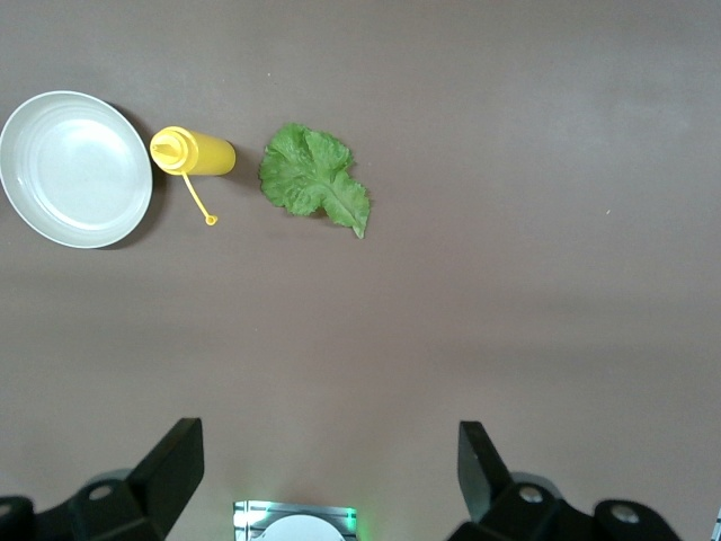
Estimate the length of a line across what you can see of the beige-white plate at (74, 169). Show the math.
Physical size ≈ 19.8 cm
Edge pixels: (76, 92), (76, 247)
Apparent size = 247 - 92 = 155 px
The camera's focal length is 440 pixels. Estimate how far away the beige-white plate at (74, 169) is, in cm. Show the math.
Distance = focal length · physical size / apparent size = 440 · 19.8 / 155 = 56.2 cm
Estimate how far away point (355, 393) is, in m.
0.649
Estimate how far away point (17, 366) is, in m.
0.648
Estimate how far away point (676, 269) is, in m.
0.601
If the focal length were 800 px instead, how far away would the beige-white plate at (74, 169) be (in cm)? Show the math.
Distance = focal length · physical size / apparent size = 800 · 19.8 / 155 = 102.2 cm
